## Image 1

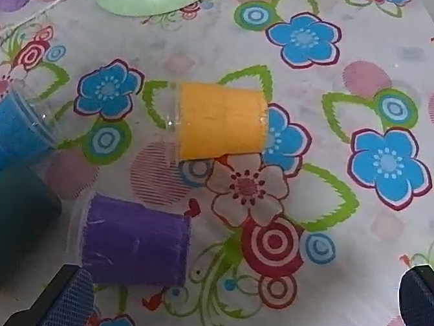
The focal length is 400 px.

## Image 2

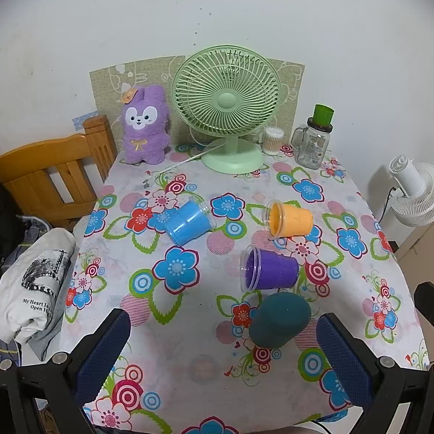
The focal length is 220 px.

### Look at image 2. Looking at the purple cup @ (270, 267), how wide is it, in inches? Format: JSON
{"result_in": 2.4}

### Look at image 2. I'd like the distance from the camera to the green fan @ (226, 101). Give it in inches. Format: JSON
{"result_in": 14.1}

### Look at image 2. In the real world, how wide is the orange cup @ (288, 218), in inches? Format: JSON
{"result_in": 2.5}

